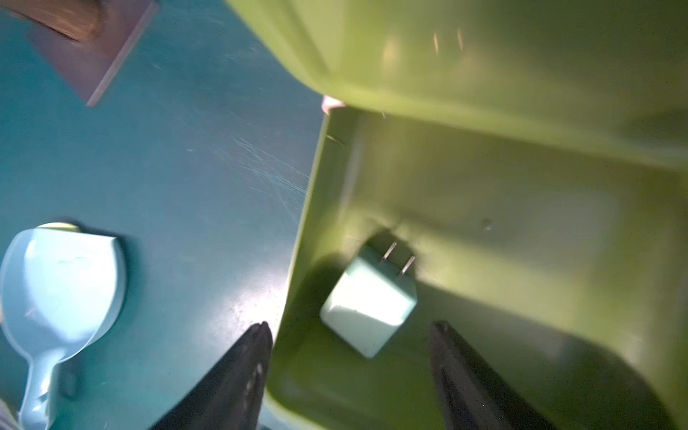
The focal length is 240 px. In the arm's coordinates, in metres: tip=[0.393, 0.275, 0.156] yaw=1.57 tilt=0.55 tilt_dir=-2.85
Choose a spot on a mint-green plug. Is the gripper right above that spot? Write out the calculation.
Mint-green plug: at (368, 301)
Where the gripper would land: (366, 305)
Gap right in the image ~ 0.002 m
Gap up in the image ~ 0.002 m
Image right, in the arm's axes = (cos(yaw), sin(yaw)) = (cos(1.57), sin(1.57)) = (0.001, 1.000)
Image up, in the arm's axes = (-sin(yaw), cos(yaw)) = (-1.000, 0.001)
Move = gap right * image right + gap up * image up = 0.002 * (0.001, 1.000) + 0.002 * (-1.000, 0.001) = (-0.002, 0.002) m
Goal = tip + move = (0.393, 0.275) + (-0.002, 0.002) = (0.391, 0.277) m
Distance to move = sqrt((-0.002)**2 + 0.002**2) = 0.003 m
Lined up (within 0.02 m)? 0.003 < 0.02, so yes
